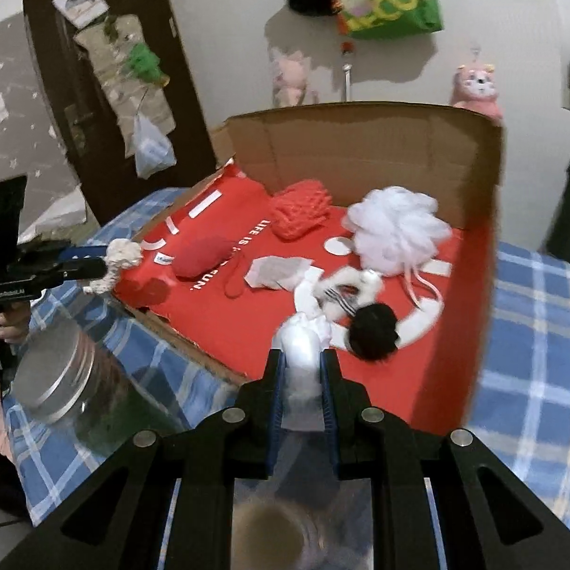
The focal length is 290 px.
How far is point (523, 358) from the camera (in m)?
0.175
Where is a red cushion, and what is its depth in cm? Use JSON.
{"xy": [203, 254], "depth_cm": 31.3}
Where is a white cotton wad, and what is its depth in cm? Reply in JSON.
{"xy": [122, 252], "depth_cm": 22.1}
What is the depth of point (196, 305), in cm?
28.7
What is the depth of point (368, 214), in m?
0.257
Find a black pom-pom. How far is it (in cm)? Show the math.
Position in the image: (374, 335)
Edge pixels: (373, 303), (373, 360)
Size in pixels = 360 - 303 = 57 px
Actual size ≈ 4.1 cm
Distance from the camera = focal length * actual size / size in pixels = 290 * 4.1 / 57 = 20.9 cm
